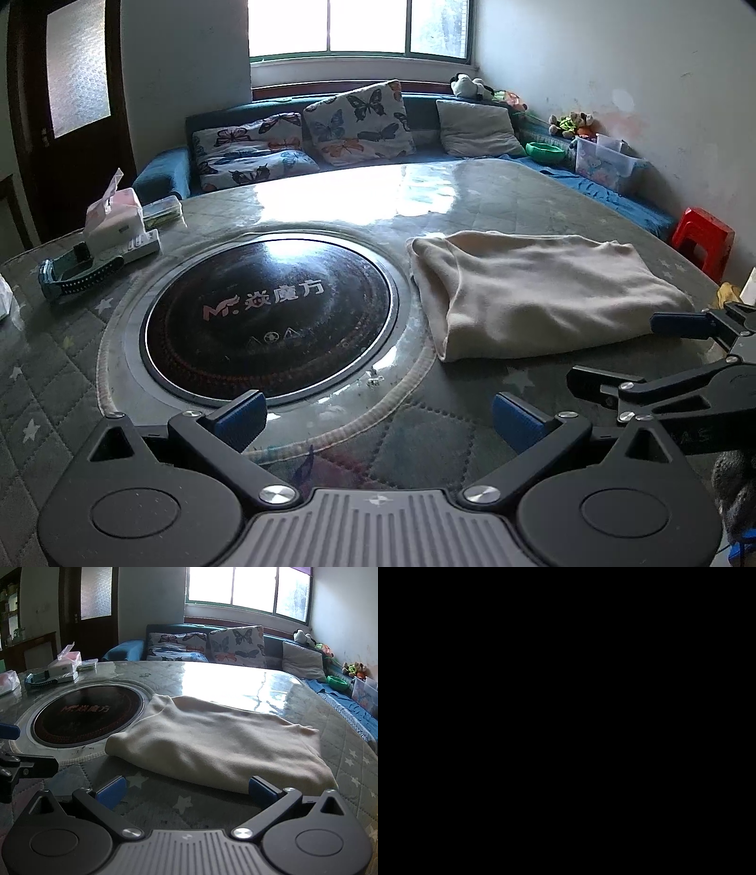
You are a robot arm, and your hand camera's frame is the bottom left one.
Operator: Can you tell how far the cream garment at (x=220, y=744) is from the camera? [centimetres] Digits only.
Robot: 22.3
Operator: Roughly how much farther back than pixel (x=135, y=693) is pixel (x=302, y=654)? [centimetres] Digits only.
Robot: 147.0
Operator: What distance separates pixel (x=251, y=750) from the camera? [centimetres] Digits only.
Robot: 21.1
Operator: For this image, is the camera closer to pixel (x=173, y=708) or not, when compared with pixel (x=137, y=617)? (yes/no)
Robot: Yes.
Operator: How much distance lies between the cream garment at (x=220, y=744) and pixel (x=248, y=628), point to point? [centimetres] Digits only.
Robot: 201.1
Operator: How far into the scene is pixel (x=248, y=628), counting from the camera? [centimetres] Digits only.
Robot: 182.9
